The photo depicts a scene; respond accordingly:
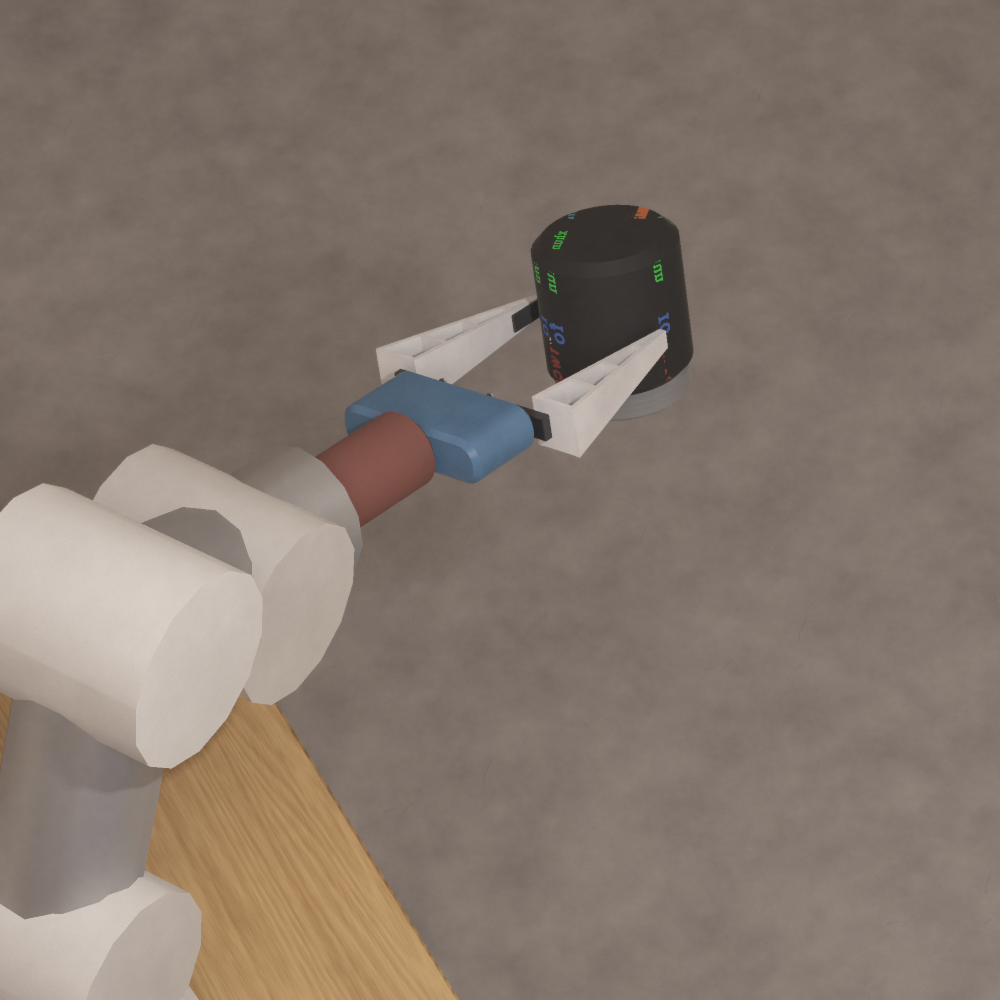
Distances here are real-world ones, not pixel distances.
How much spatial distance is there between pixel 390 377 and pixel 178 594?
15.85 inches

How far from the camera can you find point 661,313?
2.134m

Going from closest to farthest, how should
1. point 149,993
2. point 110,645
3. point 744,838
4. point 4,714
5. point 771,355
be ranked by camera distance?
point 110,645
point 149,993
point 4,714
point 744,838
point 771,355

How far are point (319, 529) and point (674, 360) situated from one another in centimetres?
29.3

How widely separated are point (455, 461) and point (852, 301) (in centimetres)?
146.1

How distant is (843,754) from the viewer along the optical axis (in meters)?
3.134

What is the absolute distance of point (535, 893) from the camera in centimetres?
306.3

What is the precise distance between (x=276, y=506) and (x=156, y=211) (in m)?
1.672

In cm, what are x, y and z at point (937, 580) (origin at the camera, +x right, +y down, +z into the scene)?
(35.8, 6.6, 324.6)

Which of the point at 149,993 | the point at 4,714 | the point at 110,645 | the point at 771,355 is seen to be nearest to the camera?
the point at 110,645

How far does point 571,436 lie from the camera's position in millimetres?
2059

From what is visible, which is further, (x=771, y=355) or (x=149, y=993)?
(x=771, y=355)

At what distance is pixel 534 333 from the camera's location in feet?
11.349

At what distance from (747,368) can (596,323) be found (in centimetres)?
129.9

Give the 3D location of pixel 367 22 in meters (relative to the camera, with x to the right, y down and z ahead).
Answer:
(-0.125, -0.450, 3.741)

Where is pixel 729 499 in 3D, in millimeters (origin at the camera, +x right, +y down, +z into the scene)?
(192, 0, 3318)

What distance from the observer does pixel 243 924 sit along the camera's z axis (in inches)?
80.37

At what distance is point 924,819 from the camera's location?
3087 millimetres

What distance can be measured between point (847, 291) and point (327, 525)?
1.582 meters

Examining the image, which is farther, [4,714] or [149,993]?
[4,714]

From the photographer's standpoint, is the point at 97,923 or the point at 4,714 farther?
the point at 4,714

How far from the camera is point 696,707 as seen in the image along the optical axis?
3174mm

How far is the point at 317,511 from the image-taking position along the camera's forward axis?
1979 mm
